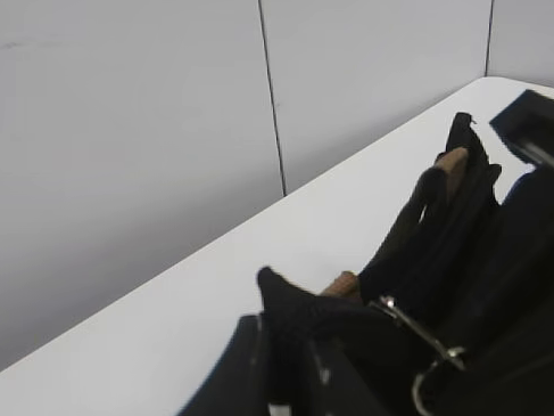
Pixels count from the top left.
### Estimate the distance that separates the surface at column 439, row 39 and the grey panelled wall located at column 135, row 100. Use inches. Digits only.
16.3

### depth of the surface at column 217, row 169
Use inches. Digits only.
23.2

